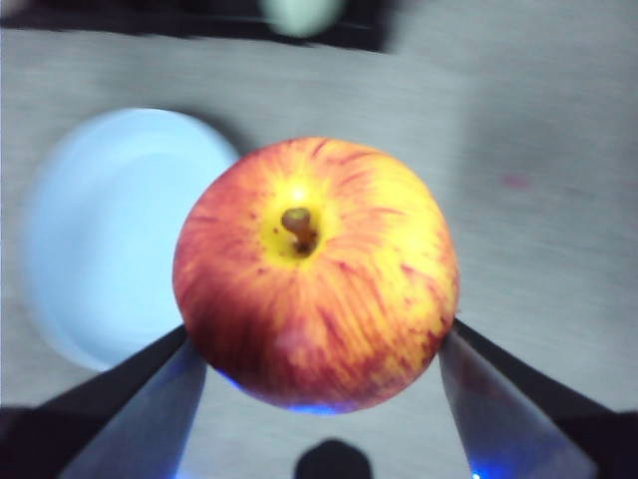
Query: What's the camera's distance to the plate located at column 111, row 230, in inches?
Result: 14.9 inches
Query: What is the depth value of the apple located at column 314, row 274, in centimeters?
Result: 9.5 centimeters
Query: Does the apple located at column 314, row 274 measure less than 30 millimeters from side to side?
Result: no
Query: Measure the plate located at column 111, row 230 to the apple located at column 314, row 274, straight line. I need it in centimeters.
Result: 33.4 centimeters
